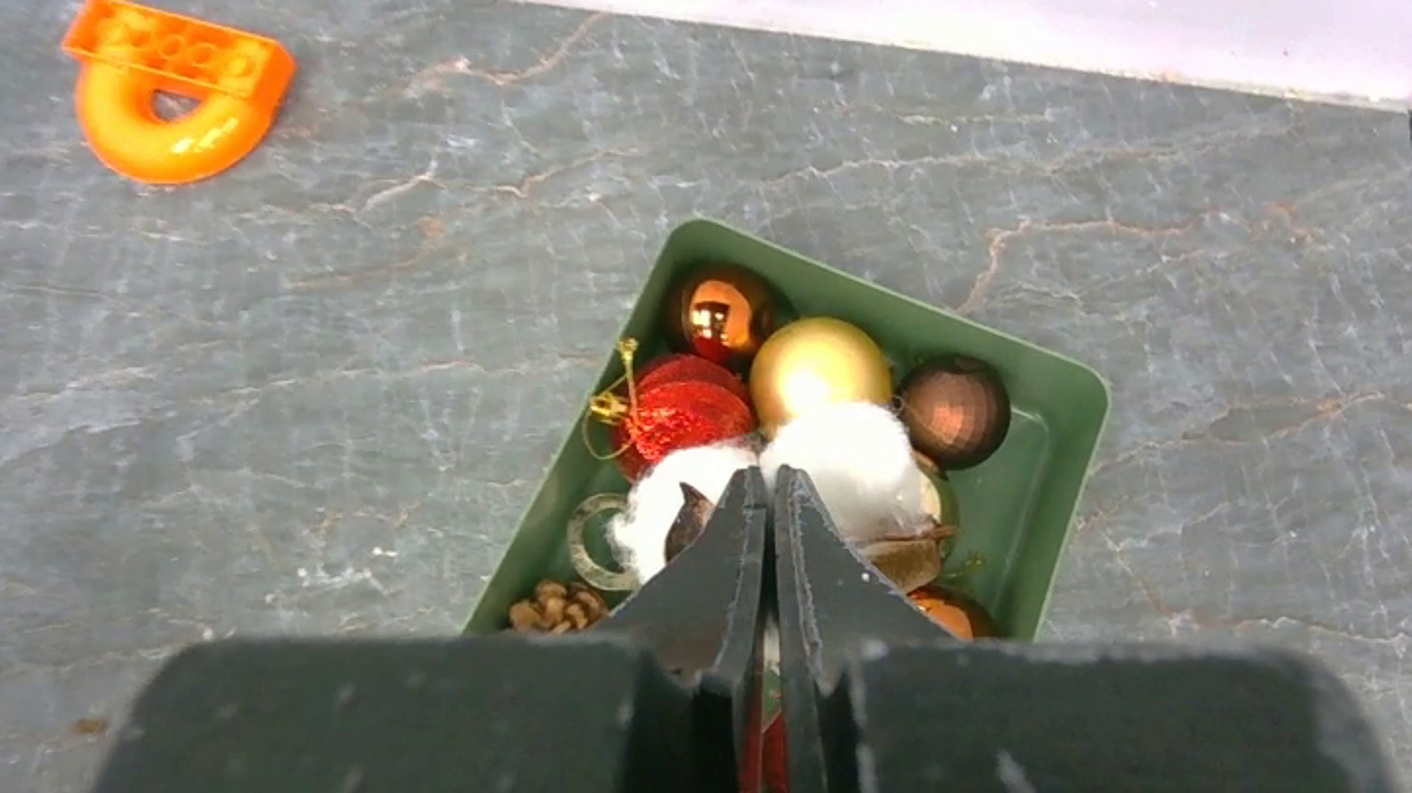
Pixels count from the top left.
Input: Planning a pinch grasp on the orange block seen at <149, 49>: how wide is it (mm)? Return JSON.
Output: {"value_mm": 91}
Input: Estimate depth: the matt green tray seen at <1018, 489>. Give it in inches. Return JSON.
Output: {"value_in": 14.2}
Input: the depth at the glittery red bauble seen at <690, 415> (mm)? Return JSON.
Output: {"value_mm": 305}
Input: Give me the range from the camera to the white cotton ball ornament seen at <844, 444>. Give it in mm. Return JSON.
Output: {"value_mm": 144}
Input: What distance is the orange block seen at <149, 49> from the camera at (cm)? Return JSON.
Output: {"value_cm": 40.2}
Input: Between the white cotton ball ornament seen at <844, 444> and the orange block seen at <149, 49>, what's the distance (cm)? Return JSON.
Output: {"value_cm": 44.2}
